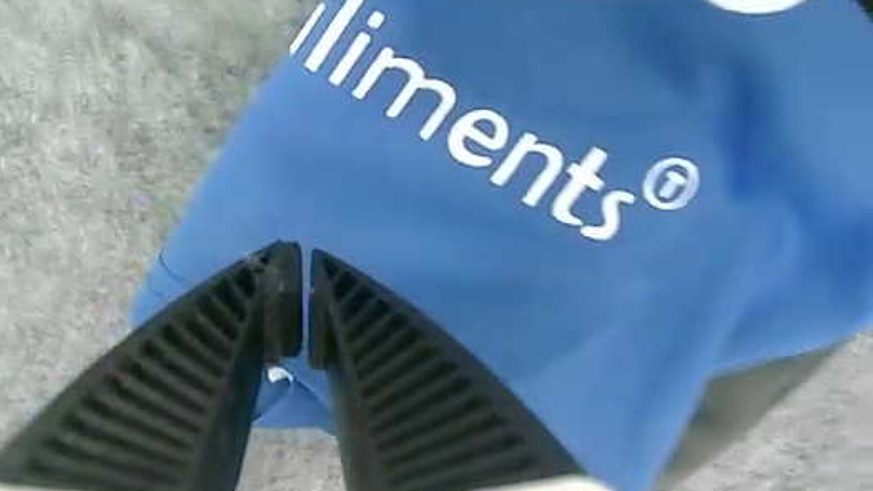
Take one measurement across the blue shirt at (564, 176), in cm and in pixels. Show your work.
Physical size ≈ 13.9 cm
Edge pixels: (315, 9), (816, 346)
Size in the image = sqrt((816 - 315)^2 + (346 - 9)^2) = 604 px
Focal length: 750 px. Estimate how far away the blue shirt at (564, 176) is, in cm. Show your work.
Depth = focal length * physical size / size in the image = 750 * 13.9 / 604 = 17.3 cm
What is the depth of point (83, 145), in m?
0.231
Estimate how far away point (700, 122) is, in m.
0.160
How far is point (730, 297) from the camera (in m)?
0.176
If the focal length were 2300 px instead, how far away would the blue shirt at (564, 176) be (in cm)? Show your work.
Depth = focal length * physical size / size in the image = 2300 * 13.9 / 604 = 52.9 cm
